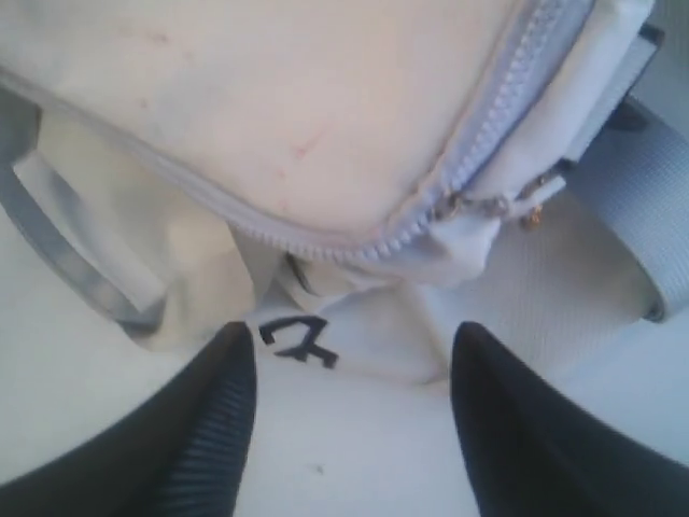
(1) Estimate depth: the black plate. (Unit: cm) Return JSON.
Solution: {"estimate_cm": null}
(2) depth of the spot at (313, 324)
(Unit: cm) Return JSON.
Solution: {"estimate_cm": 25.5}
